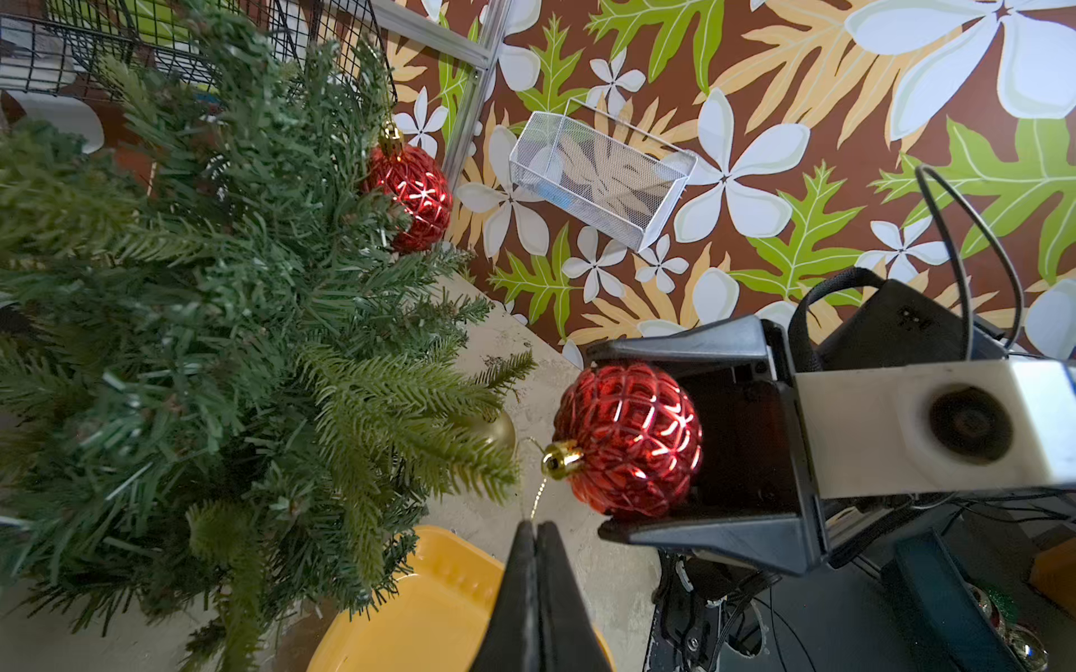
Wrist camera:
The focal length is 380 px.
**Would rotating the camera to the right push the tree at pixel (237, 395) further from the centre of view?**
Yes

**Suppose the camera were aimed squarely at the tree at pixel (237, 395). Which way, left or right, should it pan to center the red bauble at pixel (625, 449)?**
Right

